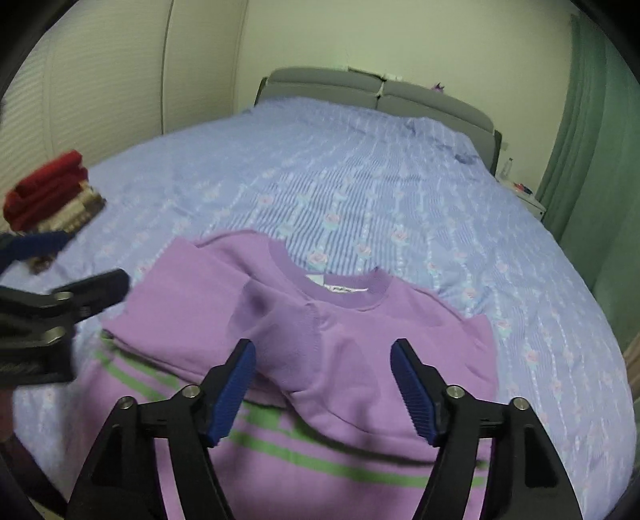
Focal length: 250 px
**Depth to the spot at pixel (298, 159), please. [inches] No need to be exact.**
About 19 inches

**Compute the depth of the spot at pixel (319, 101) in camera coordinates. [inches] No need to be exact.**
About 47 inches

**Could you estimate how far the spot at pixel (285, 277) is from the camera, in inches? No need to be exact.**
About 9 inches

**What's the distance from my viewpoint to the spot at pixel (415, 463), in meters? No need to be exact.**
About 0.13 meters

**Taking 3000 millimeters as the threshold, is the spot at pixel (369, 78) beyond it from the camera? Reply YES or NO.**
NO

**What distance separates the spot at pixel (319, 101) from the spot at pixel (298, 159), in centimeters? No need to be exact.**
About 102 centimeters

